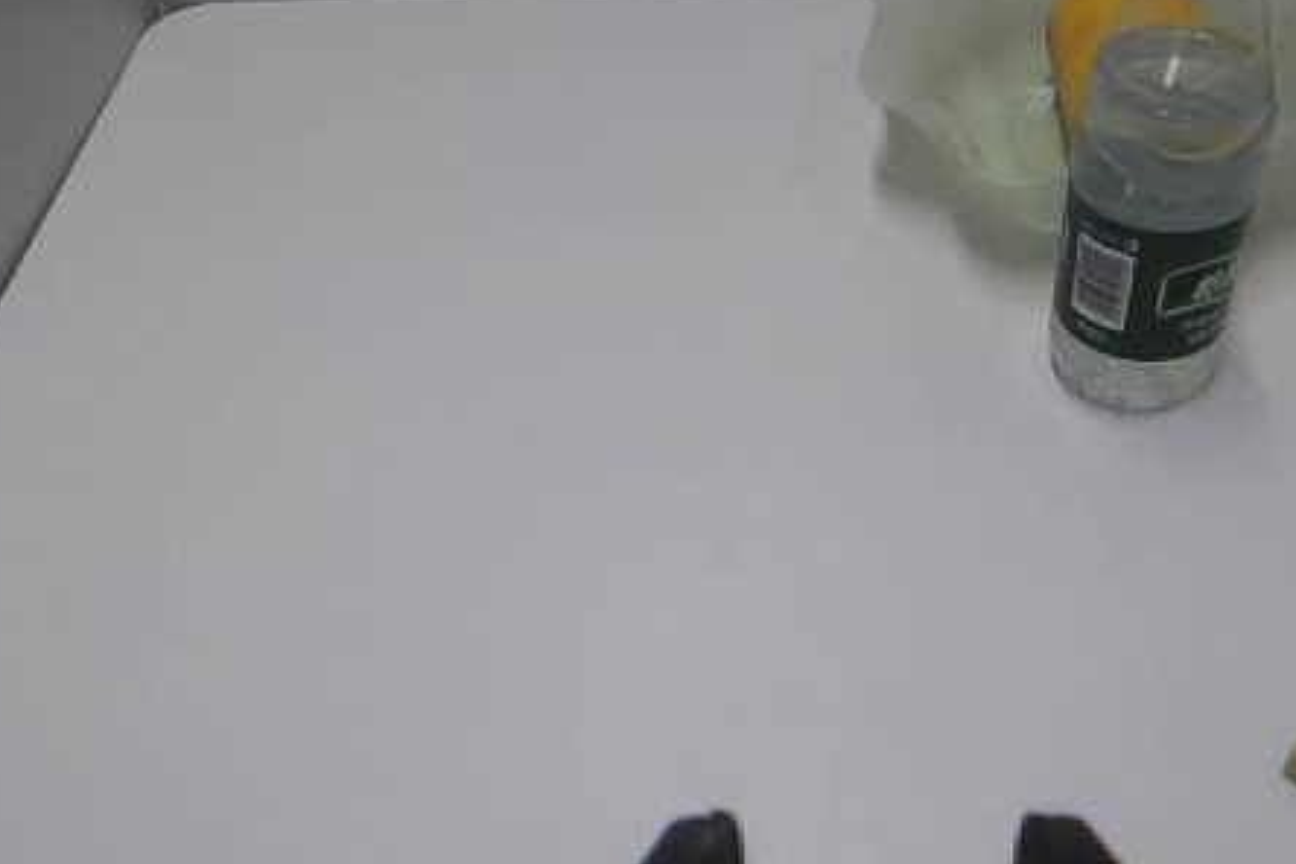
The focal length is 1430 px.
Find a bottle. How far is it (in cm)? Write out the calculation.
Position in the image: (1180, 89)
Opposite edges: (1083, 124), (1262, 163)
Span in pixels = √((1262 − 1083)² + (163 − 124)²) = 183 px
True span ≈ 5.4 cm
Distance from the camera = focal length × true span ÷ span in pixels = 1430 × 5.4 ÷ 183 = 42.2 cm
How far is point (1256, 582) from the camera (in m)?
0.442
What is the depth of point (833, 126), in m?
0.608
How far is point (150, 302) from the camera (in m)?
0.546
